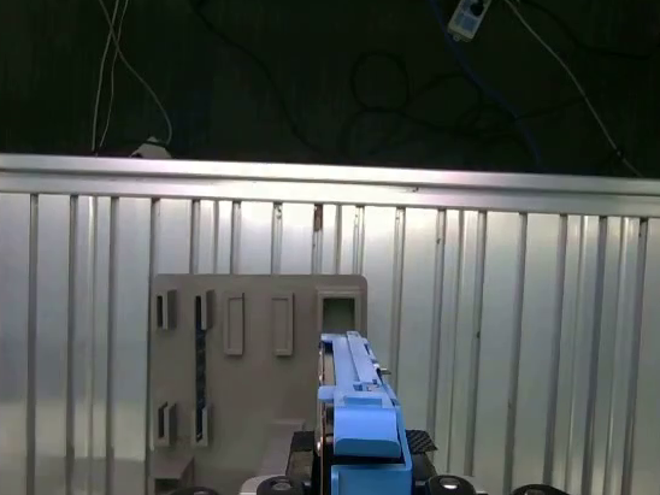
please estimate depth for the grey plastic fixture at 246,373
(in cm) approximately 45 cm
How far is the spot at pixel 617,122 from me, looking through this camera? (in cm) approximately 130 cm
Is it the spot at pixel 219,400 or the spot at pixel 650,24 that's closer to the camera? the spot at pixel 219,400
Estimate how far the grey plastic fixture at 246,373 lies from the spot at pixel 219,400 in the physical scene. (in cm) approximately 4 cm
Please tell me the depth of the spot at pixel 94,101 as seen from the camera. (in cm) approximately 130 cm
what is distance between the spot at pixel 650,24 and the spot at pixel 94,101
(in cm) approximately 152 cm
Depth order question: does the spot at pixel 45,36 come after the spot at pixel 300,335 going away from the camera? yes
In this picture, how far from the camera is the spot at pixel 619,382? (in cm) approximately 46 cm
